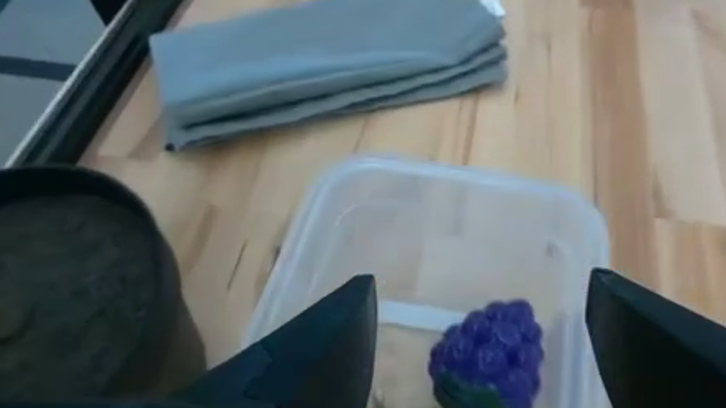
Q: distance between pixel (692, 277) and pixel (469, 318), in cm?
Around 14.0 centimetres
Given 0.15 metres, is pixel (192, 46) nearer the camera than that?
No
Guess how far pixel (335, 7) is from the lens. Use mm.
Around 405 millimetres
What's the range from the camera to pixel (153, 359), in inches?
Around 7.8 inches
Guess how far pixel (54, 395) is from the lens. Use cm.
Around 18.9 centimetres
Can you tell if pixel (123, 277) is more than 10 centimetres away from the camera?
Yes
